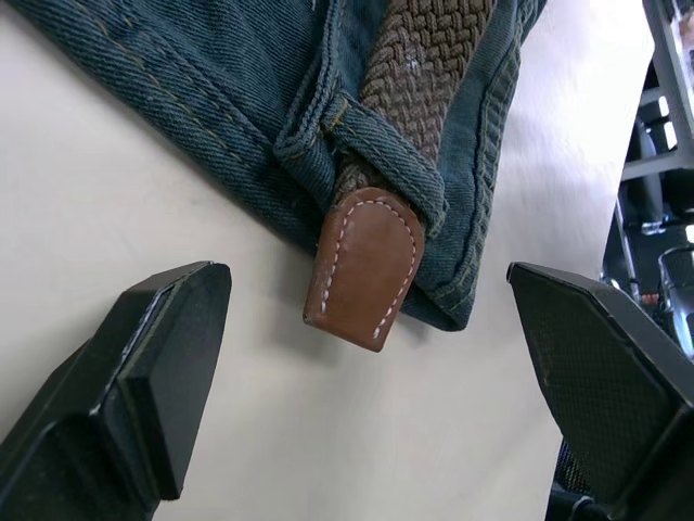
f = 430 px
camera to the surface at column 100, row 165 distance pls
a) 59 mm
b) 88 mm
b)
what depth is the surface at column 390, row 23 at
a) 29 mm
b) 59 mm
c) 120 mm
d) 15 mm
c)
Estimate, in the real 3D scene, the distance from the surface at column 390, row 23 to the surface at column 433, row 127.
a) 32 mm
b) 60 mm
a)
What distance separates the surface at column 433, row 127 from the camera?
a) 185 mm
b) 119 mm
b)
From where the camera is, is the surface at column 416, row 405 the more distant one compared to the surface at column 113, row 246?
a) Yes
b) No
a)
